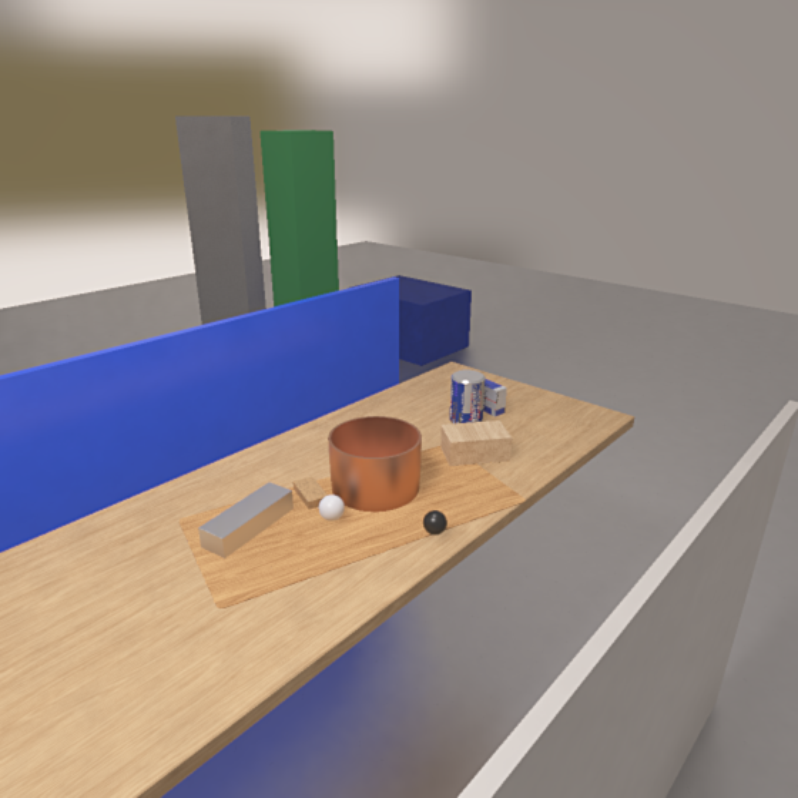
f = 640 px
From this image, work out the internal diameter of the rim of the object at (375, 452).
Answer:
0.155 m.
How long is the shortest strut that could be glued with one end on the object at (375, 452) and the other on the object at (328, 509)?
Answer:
0.020 m.
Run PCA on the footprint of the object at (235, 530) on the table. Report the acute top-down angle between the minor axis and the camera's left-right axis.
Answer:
32 degrees.
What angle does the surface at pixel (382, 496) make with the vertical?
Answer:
2 degrees.
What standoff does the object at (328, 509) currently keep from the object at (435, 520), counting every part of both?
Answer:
0.134 m.
